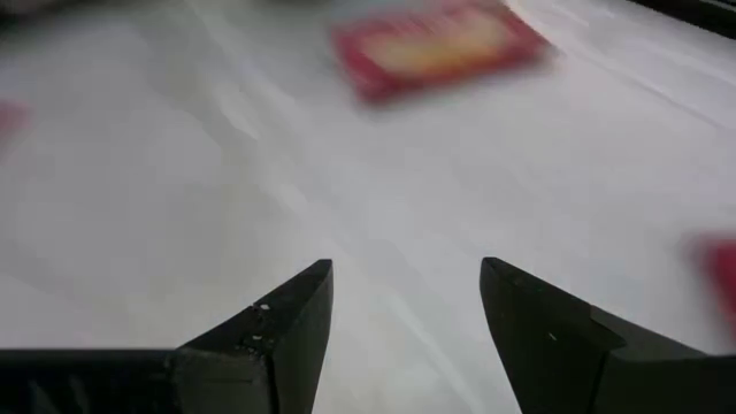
The remaining forward travel before the fingers are even with the red snack packet at pixel [409, 51] is 23.4 centimeters.
From the wrist cam's viewpoint, getting the tool on the red snack packet at pixel [409, 51] means going up.
Taken left-right from the claw, the red snack packet at pixel [409, 51] is located 2.2 centimeters to the right.
